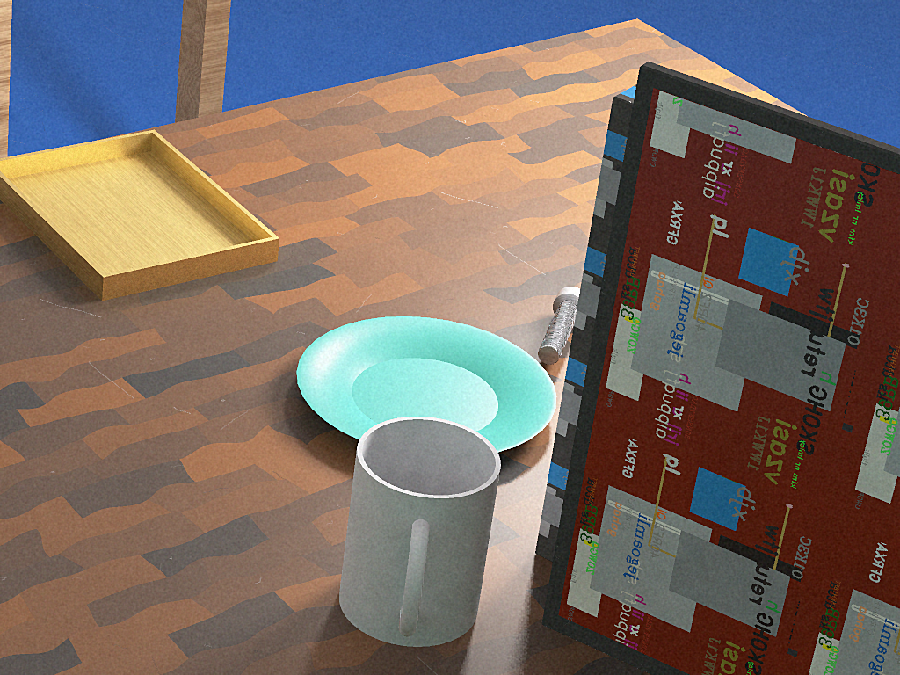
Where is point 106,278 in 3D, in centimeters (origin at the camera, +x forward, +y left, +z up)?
(171.2, 24.2, 4.2)

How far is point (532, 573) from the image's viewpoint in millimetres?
1503

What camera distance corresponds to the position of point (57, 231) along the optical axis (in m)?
1.76

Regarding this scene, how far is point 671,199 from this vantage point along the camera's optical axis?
3.854ft

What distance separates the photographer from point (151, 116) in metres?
3.89

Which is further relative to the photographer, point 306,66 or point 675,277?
point 306,66

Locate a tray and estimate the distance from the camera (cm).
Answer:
(132, 214), 182.6 cm

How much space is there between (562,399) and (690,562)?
0.23 metres

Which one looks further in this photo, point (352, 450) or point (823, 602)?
point (352, 450)

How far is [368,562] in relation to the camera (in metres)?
1.41

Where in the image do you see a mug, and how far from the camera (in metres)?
[417,536], 1.364 metres

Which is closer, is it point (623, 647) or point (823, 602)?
point (823, 602)

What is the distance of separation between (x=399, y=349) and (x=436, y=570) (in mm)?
325

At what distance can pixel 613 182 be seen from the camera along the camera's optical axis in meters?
1.38

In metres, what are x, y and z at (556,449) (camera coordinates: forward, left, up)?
(1.478, -0.065, -0.068)

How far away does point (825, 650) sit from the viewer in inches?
48.58

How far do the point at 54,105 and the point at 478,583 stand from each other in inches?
101.73

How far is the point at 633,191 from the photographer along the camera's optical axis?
3.886ft

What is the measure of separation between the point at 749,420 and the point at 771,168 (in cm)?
13.6
